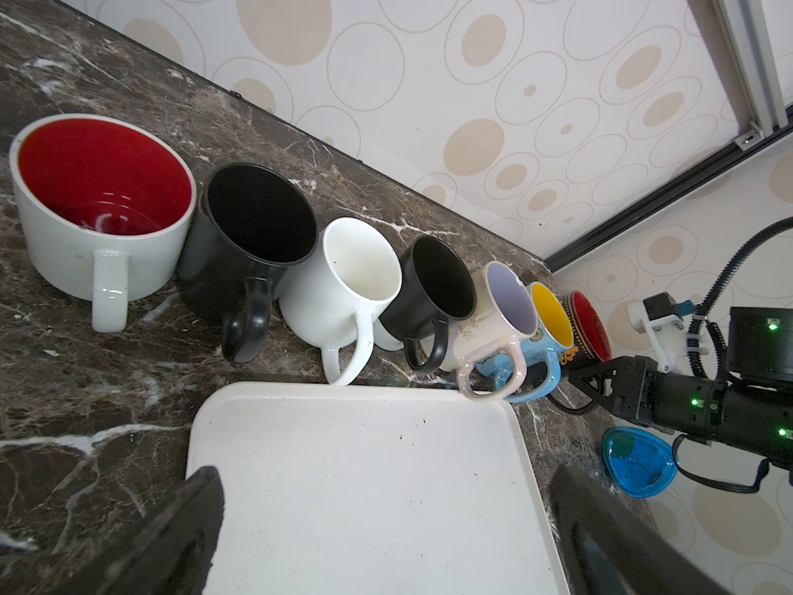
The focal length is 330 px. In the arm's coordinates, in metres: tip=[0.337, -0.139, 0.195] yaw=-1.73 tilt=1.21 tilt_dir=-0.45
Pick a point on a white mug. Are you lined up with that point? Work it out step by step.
White mug: at (342, 288)
Spot straight below the gripper: (212, 534)
Gap right in the picture ≈ 0.031 m
Gap up in the picture ≈ 0.146 m
Picture right, in the arm's axes = (cos(yaw), sin(yaw)) = (cos(-1.73), sin(-1.73)) = (-0.159, -0.987)
Picture up, in the arm's axes = (-sin(yaw), cos(yaw)) = (0.987, -0.159)
Move = gap right · picture right + gap up · picture up = 0.031 · (-0.159, -0.987) + 0.146 · (0.987, -0.159) = (0.139, -0.054) m
New position = tip + move = (0.337, -0.139) + (0.139, -0.054) = (0.476, -0.193) m
Distance to move = √(0.139² + (-0.054)²) = 0.149 m
Lined up (within 0.02 m)? 0.149 ≥ 0.02, so no
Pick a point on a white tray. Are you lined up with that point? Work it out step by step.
White tray: at (381, 492)
Spot straight below the gripper: (212, 534)
Gap right in the picture ≈ 0.131 m
Gap up in the picture ≈ 0.032 m
Picture right, in the arm's axes = (cos(yaw), sin(yaw)) = (cos(-1.73), sin(-1.73)) = (-0.159, -0.987)
Picture up, in the arm's axes = (-sin(yaw), cos(yaw)) = (0.987, -0.159)
Move = gap right · picture right + gap up · picture up = 0.131 · (-0.159, -0.987) + 0.032 · (0.987, -0.159) = (0.011, -0.134) m
New position = tip + move = (0.337, -0.139) + (0.011, -0.134) = (0.348, -0.273) m
Distance to move = √(0.011² + (-0.134)²) = 0.134 m
Lined up (within 0.02 m)? 0.134 ≥ 0.02, so no
